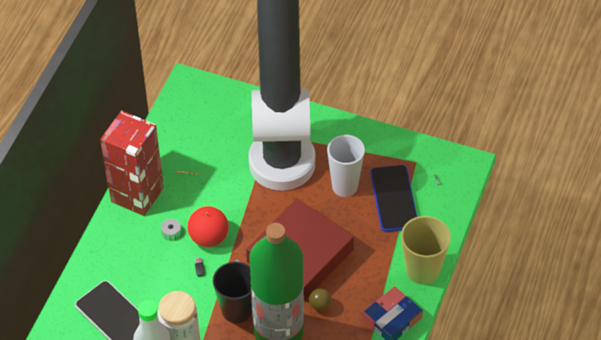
Q1. what depth is the gear seen at column 171, row 229 at
No need to be exact. Answer in a sentence.
A1. It's about 3.1 m away.

Q2. If I'm looking through this camera, how far away is the spot at column 278, row 338? No need to be exact. Tell me briefly.
A2. Maybe 2.9 m.

Q3. Let me know whether the cup seen at column 234, row 291 is farther from the camera than 5 m.
A3. no

Q4. hey which is further back, the spot at column 502, row 18 or the box seen at column 392, row 314
Answer in a sentence.
A4. The spot at column 502, row 18 is the more distant one.

